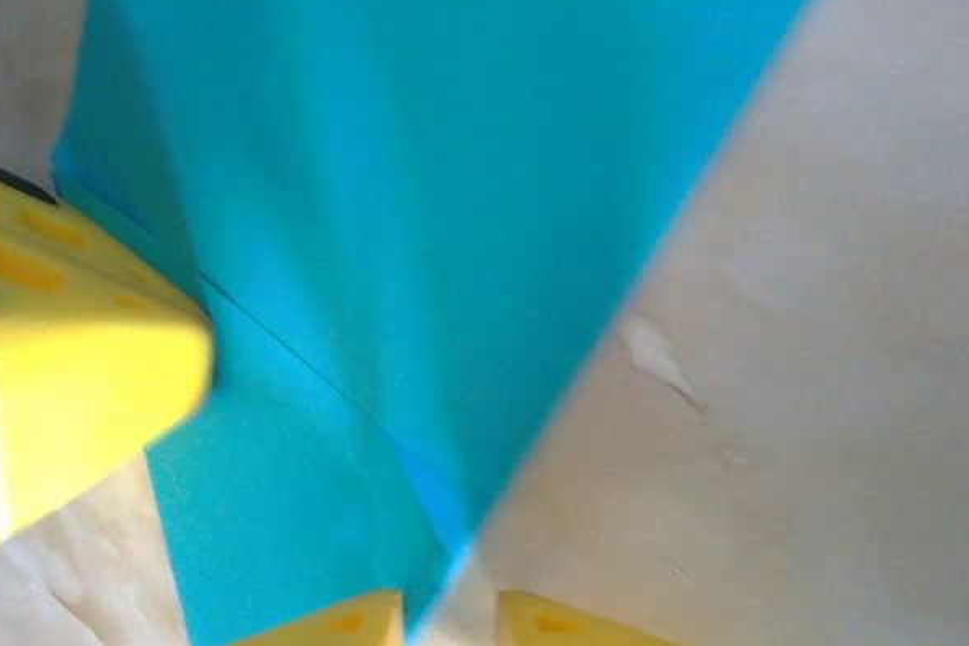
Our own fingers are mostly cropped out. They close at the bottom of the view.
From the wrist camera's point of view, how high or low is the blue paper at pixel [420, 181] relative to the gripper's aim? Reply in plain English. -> A correction of 5.9 cm up.
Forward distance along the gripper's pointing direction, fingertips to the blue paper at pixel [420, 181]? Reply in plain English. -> Something like 1.9 cm.
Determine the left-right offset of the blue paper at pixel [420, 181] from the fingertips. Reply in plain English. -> About 0.4 cm left.
